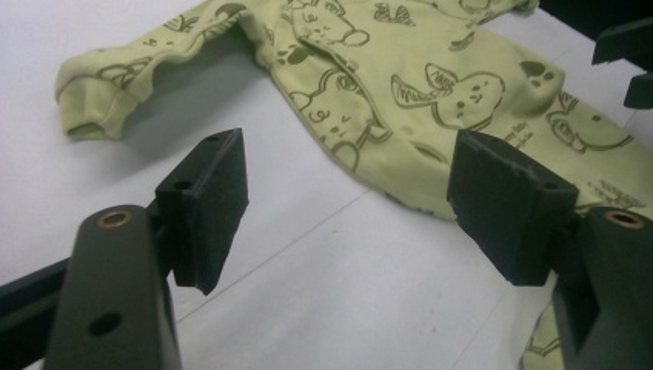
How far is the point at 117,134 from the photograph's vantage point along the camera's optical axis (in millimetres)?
167

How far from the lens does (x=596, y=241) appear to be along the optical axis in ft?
0.216

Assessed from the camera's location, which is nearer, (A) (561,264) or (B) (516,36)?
(A) (561,264)

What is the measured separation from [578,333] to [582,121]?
288 millimetres

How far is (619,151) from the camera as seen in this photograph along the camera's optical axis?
0.876 ft

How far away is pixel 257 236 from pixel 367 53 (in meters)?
0.175

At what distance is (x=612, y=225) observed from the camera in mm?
68

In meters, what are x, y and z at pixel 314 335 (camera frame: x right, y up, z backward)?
(-0.005, -0.068, -0.150)

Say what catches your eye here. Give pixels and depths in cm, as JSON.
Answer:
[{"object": "romper", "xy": [430, 99], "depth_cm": 25.9}]

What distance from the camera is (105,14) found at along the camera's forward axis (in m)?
0.237

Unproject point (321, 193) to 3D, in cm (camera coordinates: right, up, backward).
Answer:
(-0.3, -0.5, -19.4)

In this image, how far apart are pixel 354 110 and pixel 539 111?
17.3cm

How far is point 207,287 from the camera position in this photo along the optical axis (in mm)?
85

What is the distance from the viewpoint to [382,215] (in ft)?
0.643

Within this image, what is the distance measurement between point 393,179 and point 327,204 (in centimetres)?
4.2

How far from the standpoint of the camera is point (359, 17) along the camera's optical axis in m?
0.301

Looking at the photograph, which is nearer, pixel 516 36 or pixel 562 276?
pixel 562 276

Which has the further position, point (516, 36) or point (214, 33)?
point (516, 36)
